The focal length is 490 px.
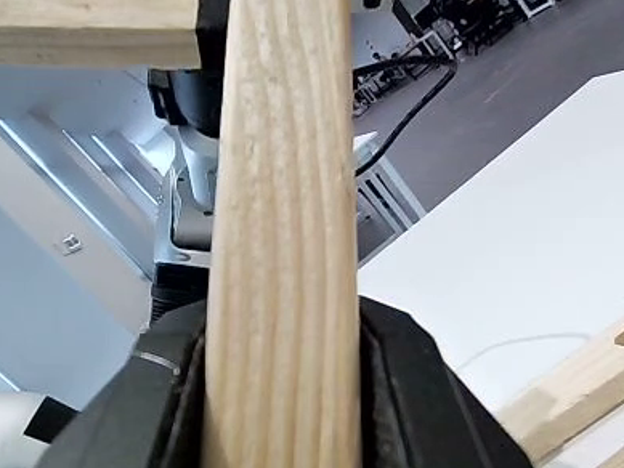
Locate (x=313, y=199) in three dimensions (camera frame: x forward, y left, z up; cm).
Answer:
(8.1, 0.0, 0.6)

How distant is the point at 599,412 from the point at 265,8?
0.275 meters

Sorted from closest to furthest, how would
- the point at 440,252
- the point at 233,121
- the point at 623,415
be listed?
the point at 233,121, the point at 623,415, the point at 440,252

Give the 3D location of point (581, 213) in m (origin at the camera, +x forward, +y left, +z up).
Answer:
(0.466, -0.249, 0.017)

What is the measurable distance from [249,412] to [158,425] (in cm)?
1.3

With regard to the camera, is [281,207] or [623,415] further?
[623,415]

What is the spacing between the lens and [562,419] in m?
0.269

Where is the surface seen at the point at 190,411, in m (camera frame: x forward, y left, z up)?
(0.063, 0.016, -0.024)

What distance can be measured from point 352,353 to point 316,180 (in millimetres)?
30

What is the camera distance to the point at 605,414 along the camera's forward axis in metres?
0.265

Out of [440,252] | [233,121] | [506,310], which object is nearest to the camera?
[233,121]

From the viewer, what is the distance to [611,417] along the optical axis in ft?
0.855

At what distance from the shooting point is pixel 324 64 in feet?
0.300

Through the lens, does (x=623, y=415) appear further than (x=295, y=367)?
Yes

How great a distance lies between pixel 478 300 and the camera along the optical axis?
0.460m

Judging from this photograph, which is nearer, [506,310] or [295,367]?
[295,367]

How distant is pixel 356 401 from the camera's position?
0.068 m

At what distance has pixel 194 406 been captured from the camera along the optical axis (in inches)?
2.58

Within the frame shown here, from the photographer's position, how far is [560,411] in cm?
27.1

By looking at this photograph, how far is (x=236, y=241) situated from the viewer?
78 mm

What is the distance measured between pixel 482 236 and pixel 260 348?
53.9 cm

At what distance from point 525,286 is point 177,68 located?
15.10 inches
